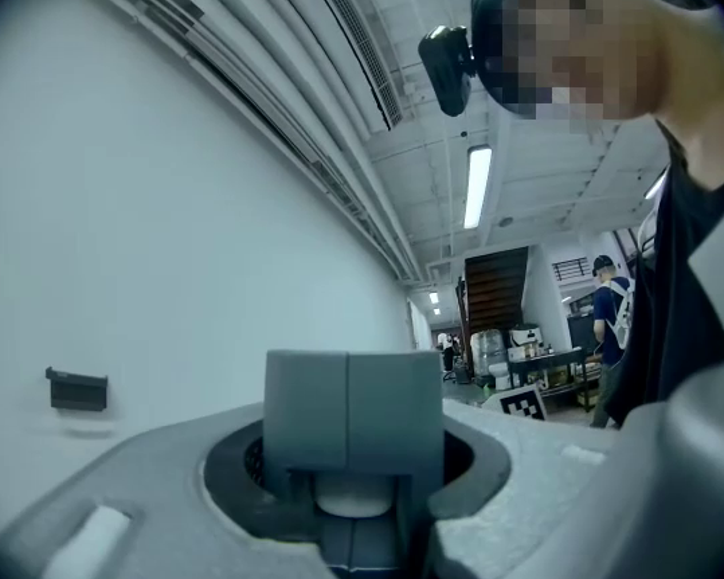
pixel (501, 258) depth value = 3.4 metres
Euclidean distance pixel (247, 327) to pixel (473, 356) = 4.2 metres
sensor-to-pixel (192, 206) distance = 0.7 metres
distance camera to pixel (253, 145) = 1.0 metres
pixel (528, 281) range from camera = 3.5 metres
distance camera to pixel (505, 250) = 3.1 metres
d(pixel (505, 250), pixel (192, 206)) = 4.1 metres
depth of pixel (247, 327) = 0.8 metres
